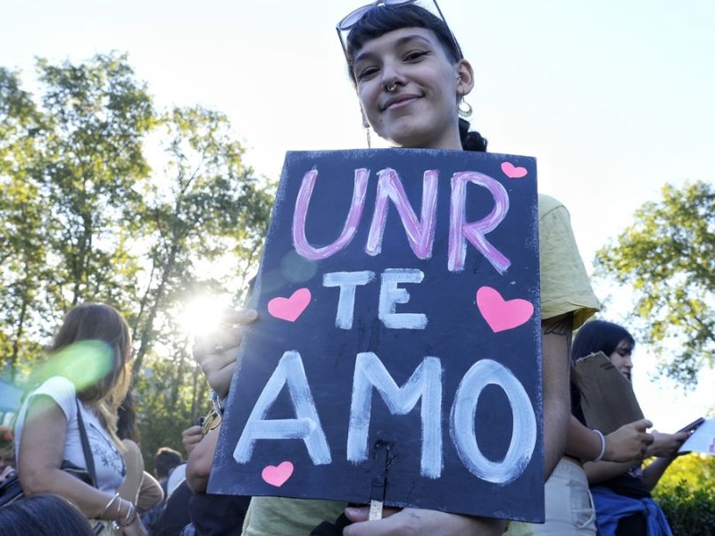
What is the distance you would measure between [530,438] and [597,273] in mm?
26016

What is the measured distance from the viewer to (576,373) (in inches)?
152

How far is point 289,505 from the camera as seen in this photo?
166 centimetres

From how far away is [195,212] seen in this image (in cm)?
2459

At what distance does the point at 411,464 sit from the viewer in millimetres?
1395

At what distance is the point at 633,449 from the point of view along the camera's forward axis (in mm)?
3464

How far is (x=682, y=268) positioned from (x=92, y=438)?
76.0 ft

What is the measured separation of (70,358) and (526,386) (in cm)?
261

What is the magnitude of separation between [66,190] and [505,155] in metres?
23.5

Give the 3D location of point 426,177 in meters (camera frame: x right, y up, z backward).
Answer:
(0.14, 0.19, -1.73)

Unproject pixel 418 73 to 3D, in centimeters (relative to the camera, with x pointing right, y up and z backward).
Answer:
(15, 47, -199)

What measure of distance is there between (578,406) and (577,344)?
0.52 m

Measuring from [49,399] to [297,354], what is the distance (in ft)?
6.72

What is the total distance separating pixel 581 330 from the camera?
14.7 ft

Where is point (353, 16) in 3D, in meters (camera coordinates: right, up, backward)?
(-0.01, 0.66, -2.18)

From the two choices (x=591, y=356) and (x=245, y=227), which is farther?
(x=245, y=227)

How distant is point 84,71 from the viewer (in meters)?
23.9

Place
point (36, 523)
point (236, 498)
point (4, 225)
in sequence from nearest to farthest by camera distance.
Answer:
point (36, 523)
point (236, 498)
point (4, 225)

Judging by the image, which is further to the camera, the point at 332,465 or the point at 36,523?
the point at 36,523

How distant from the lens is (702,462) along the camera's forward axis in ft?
94.3

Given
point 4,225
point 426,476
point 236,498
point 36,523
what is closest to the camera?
point 426,476

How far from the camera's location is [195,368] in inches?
1062

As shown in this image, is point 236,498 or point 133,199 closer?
point 236,498
